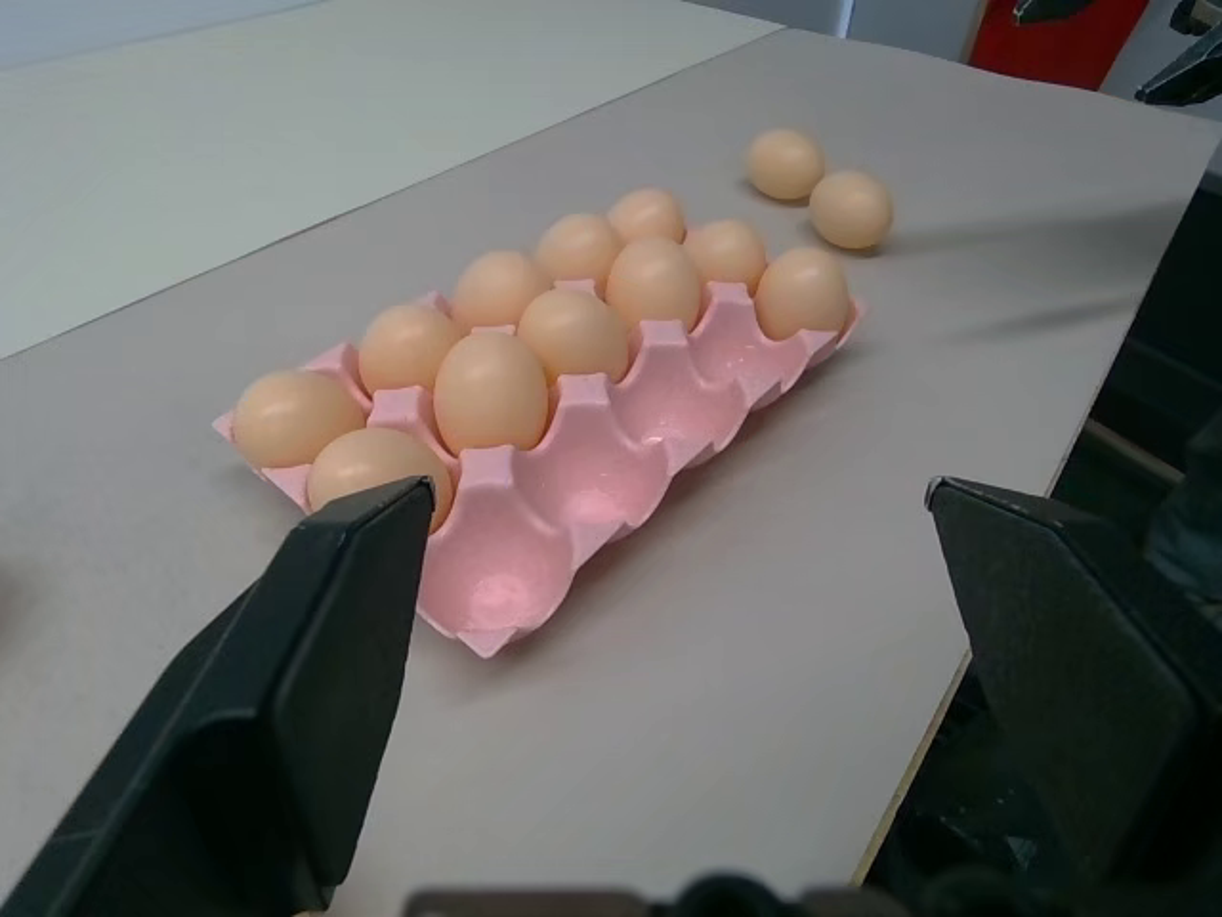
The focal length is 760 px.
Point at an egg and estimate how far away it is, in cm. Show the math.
Pixel: (298, 409)
Edge pixels: (240, 449), (339, 384)
Size in the image = sqrt((339 - 240)^2 + (449 - 384)^2) = 118 px
Real size ≈ 3.7 cm
Depth = focal length * real size / size in the image = 760 * 3.7 / 118 = 23.8 cm
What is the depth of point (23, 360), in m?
0.308
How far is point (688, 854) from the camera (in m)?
0.182
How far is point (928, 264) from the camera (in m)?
0.396
